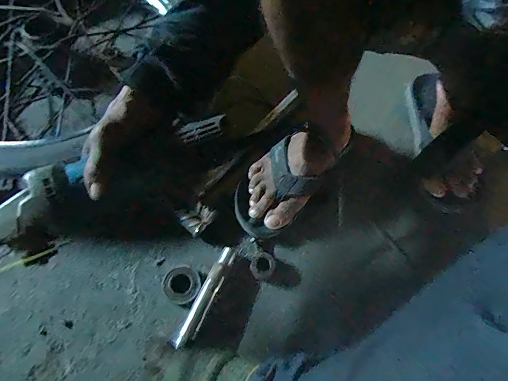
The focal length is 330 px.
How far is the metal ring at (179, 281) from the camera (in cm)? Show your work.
Edge pixels: (161, 284), (201, 284)
Actual size ≈ 5.4 cm
Apparent size = 201 - 161 = 40 px
Distance from the camera = focal length * actual size / apparent size = 330 * 5.4 / 40 = 44.6 cm
